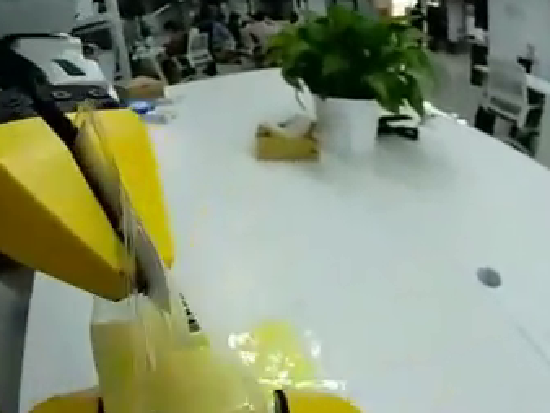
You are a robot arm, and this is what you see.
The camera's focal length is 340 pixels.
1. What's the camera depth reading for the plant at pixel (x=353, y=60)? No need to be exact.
61 centimetres or so.
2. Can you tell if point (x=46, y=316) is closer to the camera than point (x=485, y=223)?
yes
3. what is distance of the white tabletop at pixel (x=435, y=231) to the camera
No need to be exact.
About 50 centimetres.
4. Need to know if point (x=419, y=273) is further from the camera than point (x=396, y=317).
yes
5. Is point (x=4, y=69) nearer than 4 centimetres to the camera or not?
no
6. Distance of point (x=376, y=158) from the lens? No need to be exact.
73 centimetres or so.
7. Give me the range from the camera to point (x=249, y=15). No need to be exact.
About 506 centimetres from the camera.
